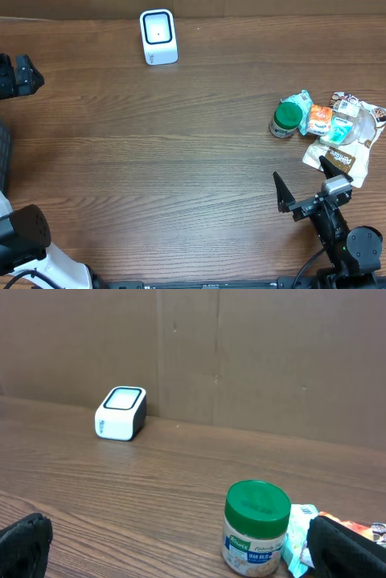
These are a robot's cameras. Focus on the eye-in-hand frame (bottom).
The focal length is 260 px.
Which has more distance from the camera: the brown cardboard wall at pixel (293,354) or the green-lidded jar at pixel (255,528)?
The brown cardboard wall.
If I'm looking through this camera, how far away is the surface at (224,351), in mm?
577 millimeters.
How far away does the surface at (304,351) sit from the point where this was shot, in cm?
52.6 centimeters.
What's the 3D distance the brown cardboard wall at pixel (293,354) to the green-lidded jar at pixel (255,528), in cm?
40.6 centimeters.
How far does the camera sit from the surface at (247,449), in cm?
54.3 centimeters.
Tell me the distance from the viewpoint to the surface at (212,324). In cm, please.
56.2 centimeters.
